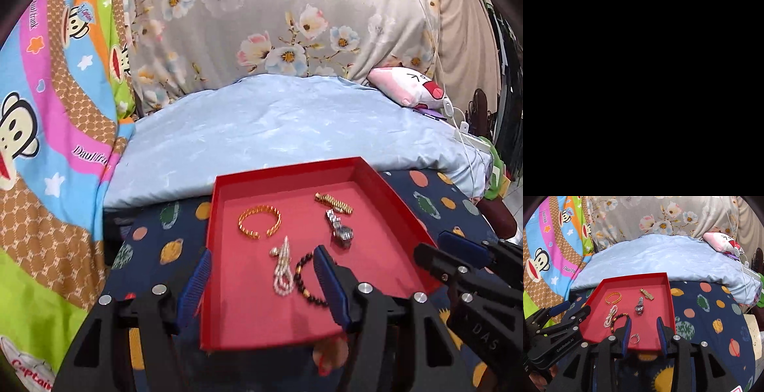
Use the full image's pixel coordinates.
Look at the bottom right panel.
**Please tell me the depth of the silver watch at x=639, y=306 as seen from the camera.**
Depth: 24.3 cm.

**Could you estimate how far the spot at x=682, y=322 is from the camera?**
The depth is 20.5 cm.

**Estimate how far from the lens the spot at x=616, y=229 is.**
The camera is 82.1 cm from the spot at x=616, y=229.

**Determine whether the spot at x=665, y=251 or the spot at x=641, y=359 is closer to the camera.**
The spot at x=641, y=359 is the nearer one.

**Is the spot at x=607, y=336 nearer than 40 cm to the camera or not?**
Yes

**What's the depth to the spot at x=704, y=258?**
Its depth is about 41.2 cm.

